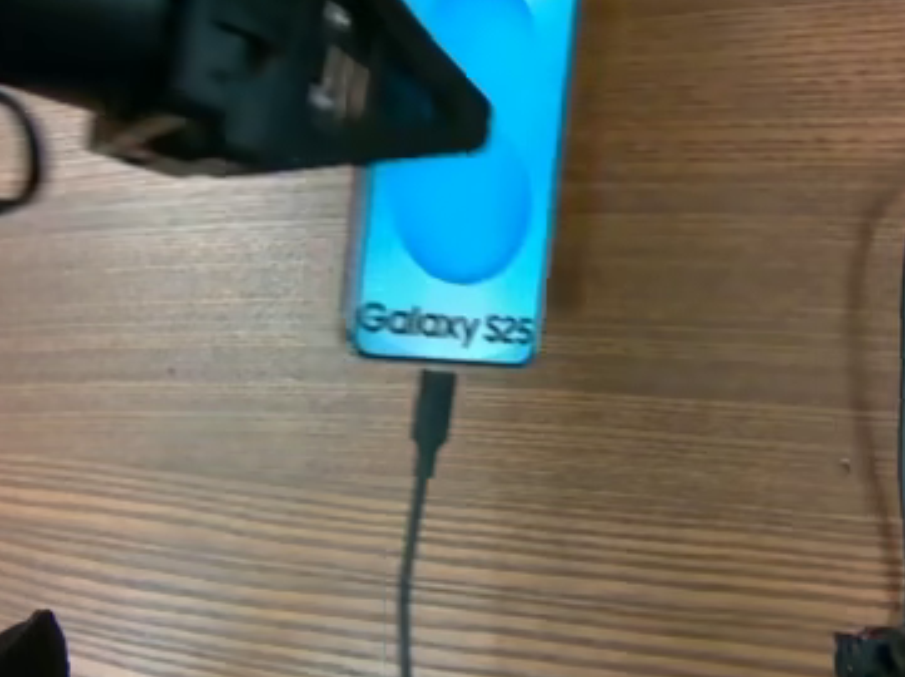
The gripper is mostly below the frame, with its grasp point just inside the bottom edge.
* **the phone at (452, 229) distance (gripper tips):** 20.2 centimetres
